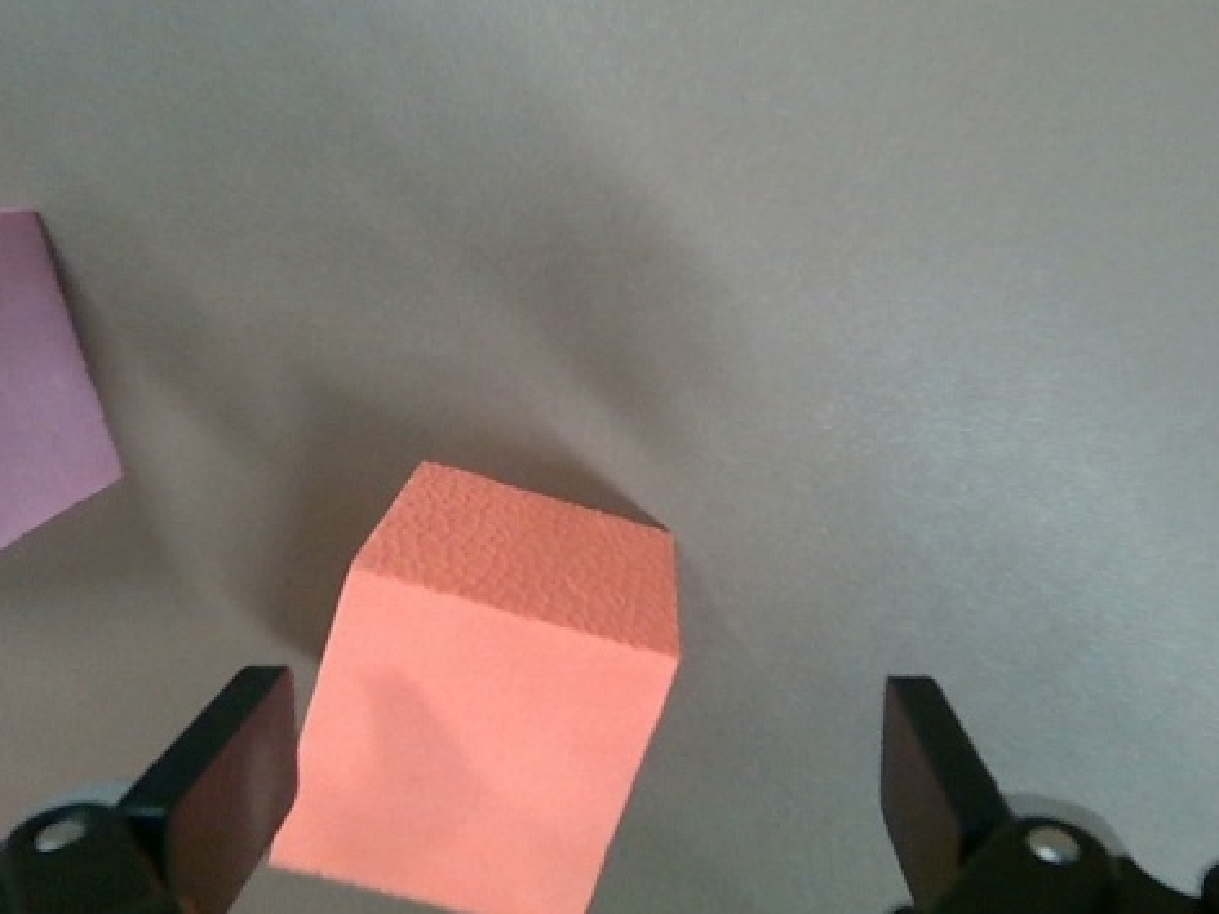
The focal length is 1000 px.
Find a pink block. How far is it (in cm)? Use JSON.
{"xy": [504, 636], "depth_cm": 17.3}
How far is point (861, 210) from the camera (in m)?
0.219
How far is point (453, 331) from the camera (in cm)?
22.3
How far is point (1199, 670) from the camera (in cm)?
24.0
